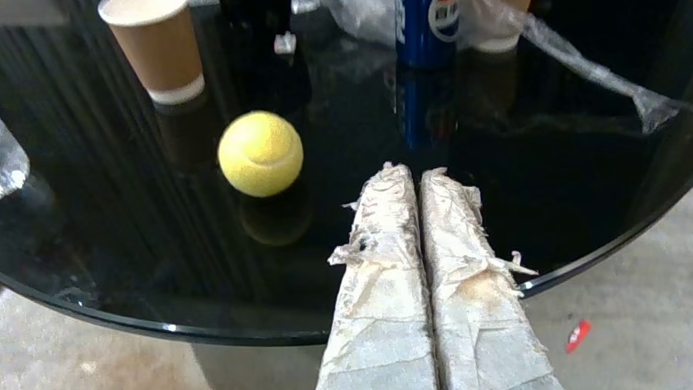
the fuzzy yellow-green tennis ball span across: 0.064 m.
